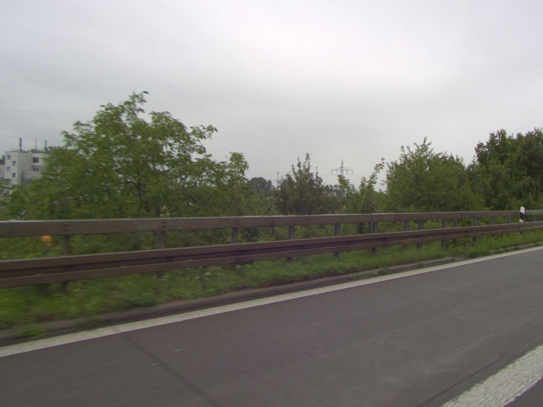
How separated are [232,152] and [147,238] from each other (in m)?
5.67

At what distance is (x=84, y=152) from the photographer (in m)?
10.6

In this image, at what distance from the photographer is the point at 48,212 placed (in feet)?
32.4

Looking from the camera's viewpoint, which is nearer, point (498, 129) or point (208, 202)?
point (208, 202)

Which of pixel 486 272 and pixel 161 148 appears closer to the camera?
pixel 486 272

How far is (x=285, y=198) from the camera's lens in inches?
832

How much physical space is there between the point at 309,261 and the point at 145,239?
3316 millimetres

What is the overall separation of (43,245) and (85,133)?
2.93 metres

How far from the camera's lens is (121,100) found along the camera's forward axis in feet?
33.3

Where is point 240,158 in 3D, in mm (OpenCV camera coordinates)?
(-1020, -1411, 13361)

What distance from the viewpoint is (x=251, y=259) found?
690 centimetres

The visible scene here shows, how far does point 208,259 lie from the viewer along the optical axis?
6408mm

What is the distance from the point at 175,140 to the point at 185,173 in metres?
1.23

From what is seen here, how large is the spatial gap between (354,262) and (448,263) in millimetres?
2833

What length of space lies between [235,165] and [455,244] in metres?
7.07

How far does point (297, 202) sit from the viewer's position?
2065 cm

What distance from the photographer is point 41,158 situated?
11.1 m

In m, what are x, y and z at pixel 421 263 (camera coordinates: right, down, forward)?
(3.44, 1.34, 9.27)

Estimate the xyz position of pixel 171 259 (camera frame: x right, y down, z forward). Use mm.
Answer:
(-1464, 795, 6085)

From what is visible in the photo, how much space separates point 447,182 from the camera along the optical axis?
21.2 m

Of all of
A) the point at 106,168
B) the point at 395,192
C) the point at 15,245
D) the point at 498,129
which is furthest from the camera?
the point at 498,129

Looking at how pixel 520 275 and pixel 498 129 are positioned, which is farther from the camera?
pixel 498 129

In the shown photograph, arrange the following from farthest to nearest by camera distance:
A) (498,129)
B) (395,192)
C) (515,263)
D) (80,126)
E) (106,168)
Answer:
(498,129) > (395,192) > (106,168) > (80,126) > (515,263)
